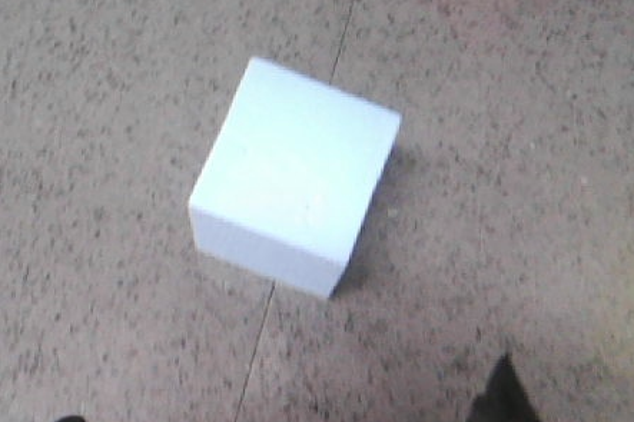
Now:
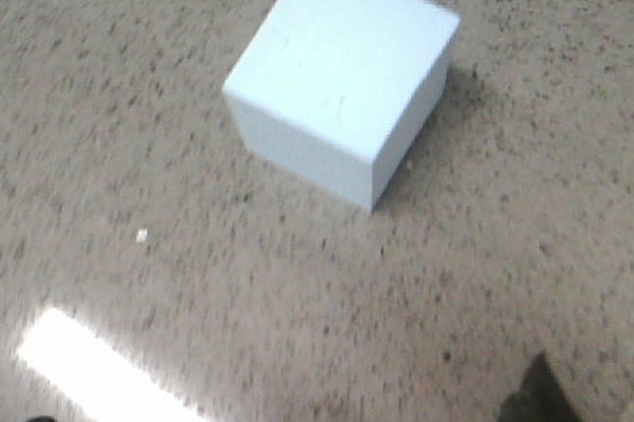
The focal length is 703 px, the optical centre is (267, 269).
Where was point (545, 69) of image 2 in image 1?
[132, 13]
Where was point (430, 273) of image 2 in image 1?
[83, 215]
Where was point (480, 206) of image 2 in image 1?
[110, 144]
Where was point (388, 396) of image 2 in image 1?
[77, 334]
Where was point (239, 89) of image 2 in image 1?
moved
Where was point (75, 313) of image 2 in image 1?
out of view
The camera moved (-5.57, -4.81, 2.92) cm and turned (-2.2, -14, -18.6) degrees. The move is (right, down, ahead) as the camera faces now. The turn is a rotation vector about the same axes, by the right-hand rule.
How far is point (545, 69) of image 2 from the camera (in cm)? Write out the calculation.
In image 1: (132, 13)
Lens distortion: small
With the camera's turn undone = (132, 13) rotated by (2.2, 14, 18.6) degrees = (396, -19)
Shift in x = 396 - 545 = -149 px
Pixels from centre = 396 - 267 = 129 px
Depth = (focal length · move right - pixels from centre · move ahead) / shift = (703 · (-5.57) - 129 · 2.92) / (-149) = (-3915.71 - 376.68) / (-149) = -4292.39 / (-149) = 28.8 cm
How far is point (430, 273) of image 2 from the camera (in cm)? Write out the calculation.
In image 1: (83, 215)
Lens distortion: small
With the camera's turn undone = (83, 215) rotated by (2.2, 14, 18.6) degrees = (286, 163)
Shift in x = 286 - 430 = -144 px
Pixels from centre = 286 - 267 = 19 px
Depth = (focal length · move right - pixels from centre · move ahead) / shift = (703 · (-5.57) - 19 · 2.92) / (-144) = (-3915.71 - 55.48) / (-144) = -3971.19 / (-144) = 27.6 cm
